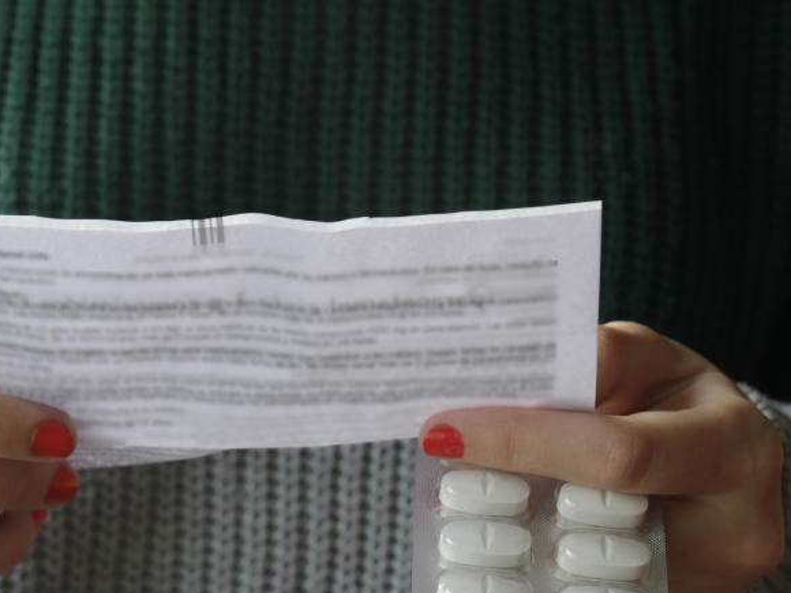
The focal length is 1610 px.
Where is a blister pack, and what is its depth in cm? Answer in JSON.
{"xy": [539, 590], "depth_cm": 33.0}
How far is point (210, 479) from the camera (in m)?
0.407
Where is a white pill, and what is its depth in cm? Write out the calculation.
Pixel: (484, 543)
Endpoints: (438, 540), (528, 547)
Apparent span = √((528 − 438)² + (547 − 540)²) = 90 px
True span ≈ 1.8 cm
Depth = focal length × true span / apparent span = 1610 × 1.8 / 90 = 32.2 cm
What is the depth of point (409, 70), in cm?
39.7
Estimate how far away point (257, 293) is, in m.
0.303
